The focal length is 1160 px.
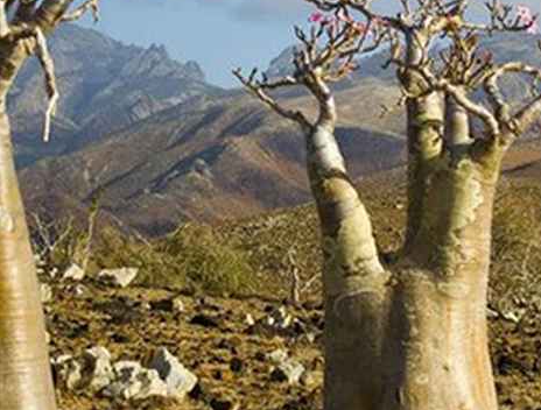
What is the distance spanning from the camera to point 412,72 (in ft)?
29.9

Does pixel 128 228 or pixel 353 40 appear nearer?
pixel 353 40

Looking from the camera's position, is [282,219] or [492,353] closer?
[492,353]

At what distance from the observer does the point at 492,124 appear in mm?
8597

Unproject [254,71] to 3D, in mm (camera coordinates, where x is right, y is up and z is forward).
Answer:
(-131, 1111, 9581)

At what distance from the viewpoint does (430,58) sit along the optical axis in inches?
369

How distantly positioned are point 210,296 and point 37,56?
40.5 feet

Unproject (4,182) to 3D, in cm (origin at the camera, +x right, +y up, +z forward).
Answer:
(-132, 11, 571)

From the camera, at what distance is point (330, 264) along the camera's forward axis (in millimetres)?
8675

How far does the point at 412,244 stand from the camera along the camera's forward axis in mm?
8671

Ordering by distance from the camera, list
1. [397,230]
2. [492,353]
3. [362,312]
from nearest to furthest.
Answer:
[362,312] < [492,353] < [397,230]

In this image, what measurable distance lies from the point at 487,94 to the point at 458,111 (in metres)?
0.30

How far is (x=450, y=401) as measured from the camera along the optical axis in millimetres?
8295

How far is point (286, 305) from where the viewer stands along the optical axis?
1647 centimetres

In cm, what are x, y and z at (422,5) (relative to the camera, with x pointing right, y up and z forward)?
(127, 167, 958)

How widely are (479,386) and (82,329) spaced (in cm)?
567

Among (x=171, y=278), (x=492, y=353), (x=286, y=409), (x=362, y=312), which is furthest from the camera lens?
(x=171, y=278)

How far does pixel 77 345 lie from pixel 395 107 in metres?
4.72

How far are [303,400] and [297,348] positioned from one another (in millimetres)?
2649

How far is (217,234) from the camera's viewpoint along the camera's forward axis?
108ft

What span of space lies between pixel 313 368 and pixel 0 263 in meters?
6.84

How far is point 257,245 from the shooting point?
31.5 m

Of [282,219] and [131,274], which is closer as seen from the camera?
[131,274]
